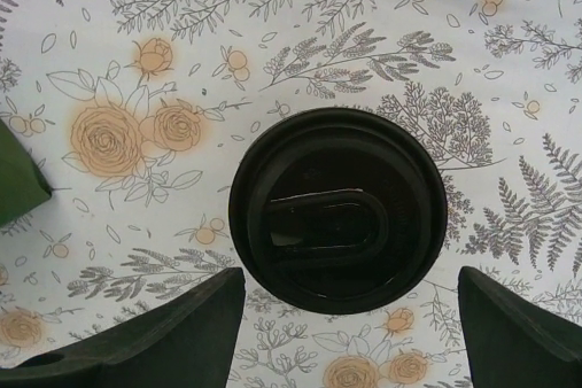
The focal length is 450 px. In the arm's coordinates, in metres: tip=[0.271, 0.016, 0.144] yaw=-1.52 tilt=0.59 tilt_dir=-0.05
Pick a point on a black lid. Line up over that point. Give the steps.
Black lid: at (339, 208)
Spot straight below the gripper: (346, 250)
Gap right in the image ≈ -0.003 m
Gap up in the image ≈ 0.016 m
Image right, in the arm's axes = (cos(yaw), sin(yaw)) = (cos(-1.52), sin(-1.52)) = (0.051, -0.999)
Image up, in the arm's axes = (-sin(yaw), cos(yaw)) = (0.999, 0.051)
Move = gap right * image right + gap up * image up = -0.003 * (0.051, -0.999) + 0.016 * (0.999, 0.051) = (0.016, 0.004) m
New position = tip + move = (0.271, 0.016) + (0.016, 0.004) = (0.287, 0.020) m
Distance to move = sqrt(0.016^2 + 0.004^2) = 0.016 m
Already lined up (within 0.02 m)? 0.016 < 0.02, so yes
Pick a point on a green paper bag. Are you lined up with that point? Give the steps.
Green paper bag: at (17, 187)
Spot straight below the gripper: (346, 250)
Gap right in the image ≈ -0.170 m
Gap up in the image ≈ 0.010 m
Image right, in the arm's axes = (cos(yaw), sin(yaw)) = (cos(-1.52), sin(-1.52)) = (0.051, -0.999)
Image up, in the arm's axes = (-sin(yaw), cos(yaw)) = (0.999, 0.051)
Move = gap right * image right + gap up * image up = -0.170 * (0.051, -0.999) + 0.010 * (0.999, 0.051) = (0.001, 0.170) m
New position = tip + move = (0.271, 0.016) + (0.001, 0.170) = (0.272, 0.186) m
Distance to move = sqrt(0.001^2 + 0.170^2) = 0.170 m
Lined up (within 0.02 m)? 0.170 >= 0.02, so no
